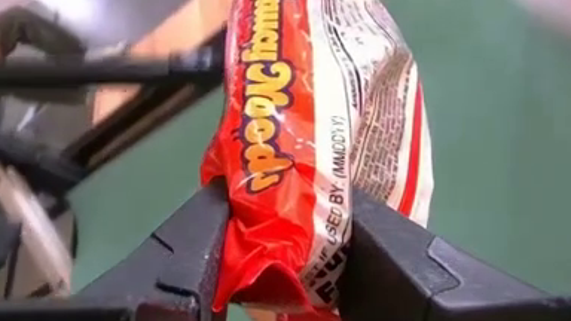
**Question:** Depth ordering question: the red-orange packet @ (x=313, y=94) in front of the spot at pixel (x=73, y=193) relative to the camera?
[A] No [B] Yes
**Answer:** [B]

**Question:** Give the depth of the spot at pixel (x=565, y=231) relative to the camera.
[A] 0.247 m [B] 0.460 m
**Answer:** [A]

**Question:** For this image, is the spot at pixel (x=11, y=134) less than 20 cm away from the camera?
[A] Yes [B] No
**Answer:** [B]

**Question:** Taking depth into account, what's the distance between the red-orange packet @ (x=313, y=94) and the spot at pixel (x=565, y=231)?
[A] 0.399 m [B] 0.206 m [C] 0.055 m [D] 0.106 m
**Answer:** [B]

